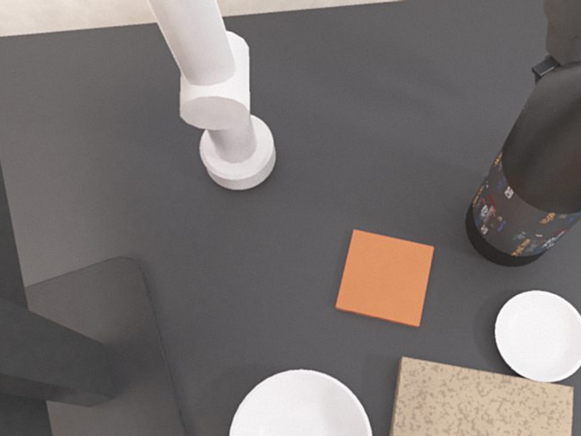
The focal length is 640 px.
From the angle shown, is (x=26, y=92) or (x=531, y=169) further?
(x=26, y=92)

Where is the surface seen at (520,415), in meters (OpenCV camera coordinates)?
(0.204, 0.176, 0.567)

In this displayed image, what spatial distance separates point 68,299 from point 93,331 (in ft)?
0.142

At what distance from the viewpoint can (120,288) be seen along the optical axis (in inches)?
25.64

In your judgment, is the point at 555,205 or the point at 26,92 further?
the point at 26,92

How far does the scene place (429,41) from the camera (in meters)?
0.736

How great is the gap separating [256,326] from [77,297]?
182 millimetres

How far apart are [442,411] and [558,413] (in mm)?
103

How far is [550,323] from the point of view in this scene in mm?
616

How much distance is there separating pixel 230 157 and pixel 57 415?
11.63 inches

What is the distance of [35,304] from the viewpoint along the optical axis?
25.67 inches

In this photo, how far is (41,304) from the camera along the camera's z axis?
0.652 metres

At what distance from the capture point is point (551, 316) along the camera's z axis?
61.8 centimetres

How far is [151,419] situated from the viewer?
1.989 ft

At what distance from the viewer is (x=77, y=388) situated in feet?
1.729

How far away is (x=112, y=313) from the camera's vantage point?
64.3 cm

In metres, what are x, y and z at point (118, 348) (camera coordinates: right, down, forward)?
(-0.167, 0.126, 0.631)

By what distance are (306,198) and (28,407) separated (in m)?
0.329

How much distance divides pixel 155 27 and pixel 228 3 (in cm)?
15.3

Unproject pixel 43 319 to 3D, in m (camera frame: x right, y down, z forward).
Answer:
(-0.191, 0.079, 0.506)
